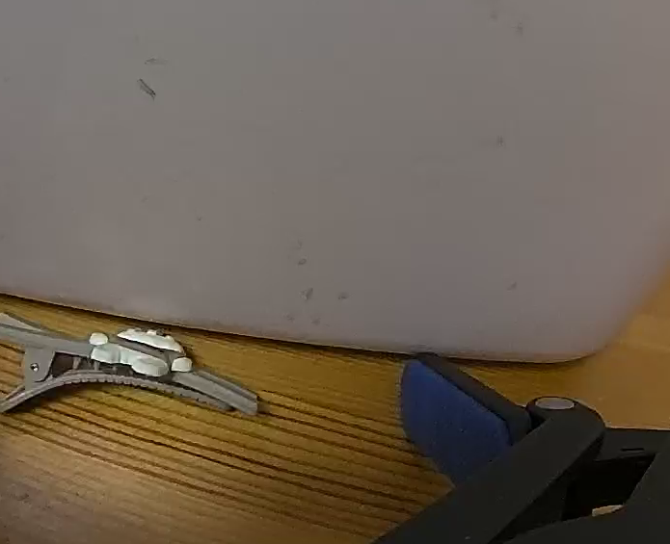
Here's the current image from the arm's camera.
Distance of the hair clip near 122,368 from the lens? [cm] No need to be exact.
Around 16 centimetres

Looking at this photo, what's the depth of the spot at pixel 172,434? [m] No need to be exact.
Around 0.16 metres

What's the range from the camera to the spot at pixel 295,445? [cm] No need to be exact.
Around 16 centimetres

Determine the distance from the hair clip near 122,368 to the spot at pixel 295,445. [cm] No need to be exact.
Around 4 centimetres

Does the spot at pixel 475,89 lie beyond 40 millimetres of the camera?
Yes

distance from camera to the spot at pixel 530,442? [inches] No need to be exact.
Around 4 inches

